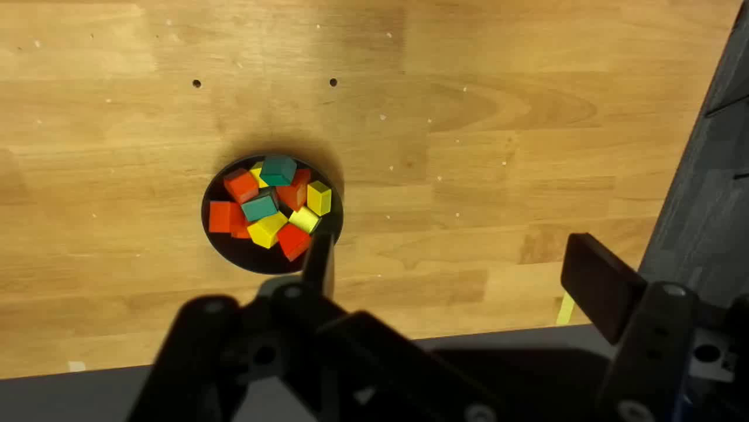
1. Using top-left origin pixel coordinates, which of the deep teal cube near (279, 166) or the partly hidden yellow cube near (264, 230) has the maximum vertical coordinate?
The partly hidden yellow cube
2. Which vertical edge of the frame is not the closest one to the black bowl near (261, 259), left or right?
Right
